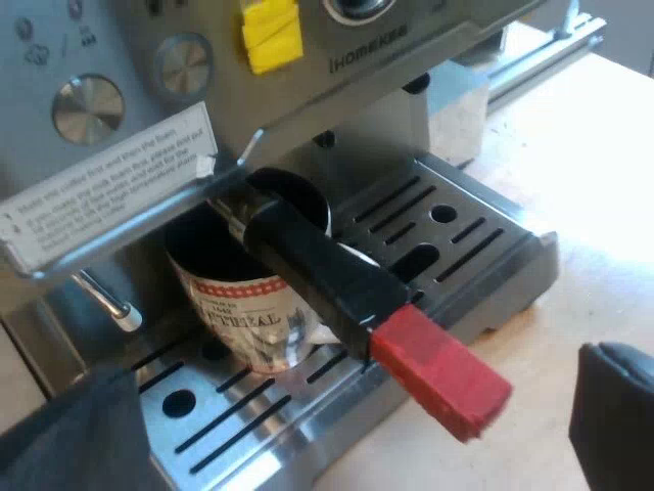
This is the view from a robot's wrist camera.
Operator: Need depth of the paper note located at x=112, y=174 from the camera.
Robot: 18.2 centimetres.
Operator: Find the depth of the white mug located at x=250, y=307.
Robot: 29.4 centimetres.
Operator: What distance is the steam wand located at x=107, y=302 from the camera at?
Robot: 33.9 centimetres.
